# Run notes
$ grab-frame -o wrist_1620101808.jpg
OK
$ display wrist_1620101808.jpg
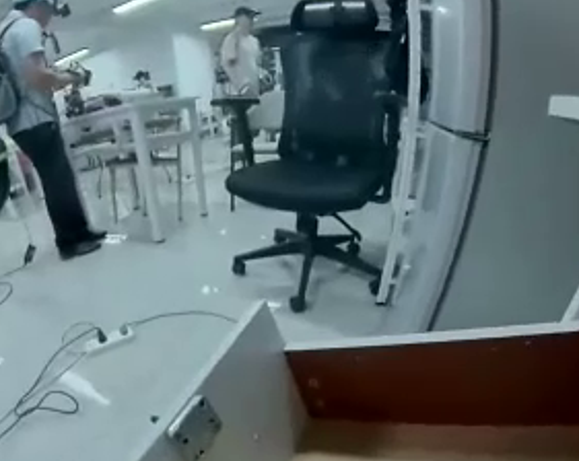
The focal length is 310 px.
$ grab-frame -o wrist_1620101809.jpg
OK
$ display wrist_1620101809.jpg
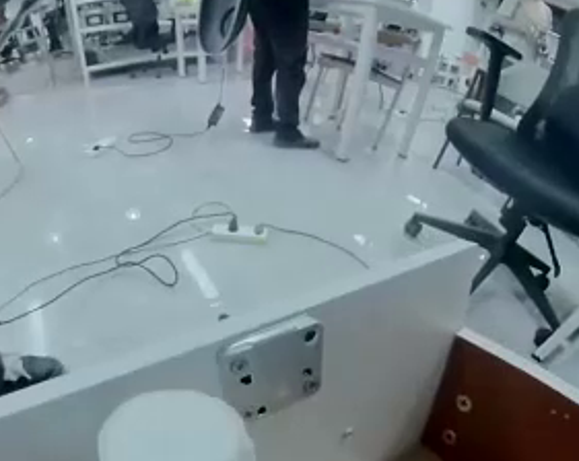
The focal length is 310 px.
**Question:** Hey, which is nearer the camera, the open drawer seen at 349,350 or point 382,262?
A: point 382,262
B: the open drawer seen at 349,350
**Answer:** B: the open drawer seen at 349,350

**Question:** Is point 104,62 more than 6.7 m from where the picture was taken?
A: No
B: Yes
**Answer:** A: No

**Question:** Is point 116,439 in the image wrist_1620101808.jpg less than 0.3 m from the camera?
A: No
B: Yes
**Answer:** A: No

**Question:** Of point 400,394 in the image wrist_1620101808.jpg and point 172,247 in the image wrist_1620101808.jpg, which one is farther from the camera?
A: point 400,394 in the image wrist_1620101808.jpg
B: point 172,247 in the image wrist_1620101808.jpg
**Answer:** B: point 172,247 in the image wrist_1620101808.jpg

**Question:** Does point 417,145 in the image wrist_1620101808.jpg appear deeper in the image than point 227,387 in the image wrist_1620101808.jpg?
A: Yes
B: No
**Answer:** A: Yes

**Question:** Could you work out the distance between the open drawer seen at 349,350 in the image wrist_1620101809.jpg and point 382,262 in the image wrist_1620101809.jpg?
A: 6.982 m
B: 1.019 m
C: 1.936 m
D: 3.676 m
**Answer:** B: 1.019 m

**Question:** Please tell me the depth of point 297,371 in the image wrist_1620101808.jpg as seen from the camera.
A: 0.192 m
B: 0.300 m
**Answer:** B: 0.300 m

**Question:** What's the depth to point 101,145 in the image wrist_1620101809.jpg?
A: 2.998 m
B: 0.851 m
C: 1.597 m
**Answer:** C: 1.597 m

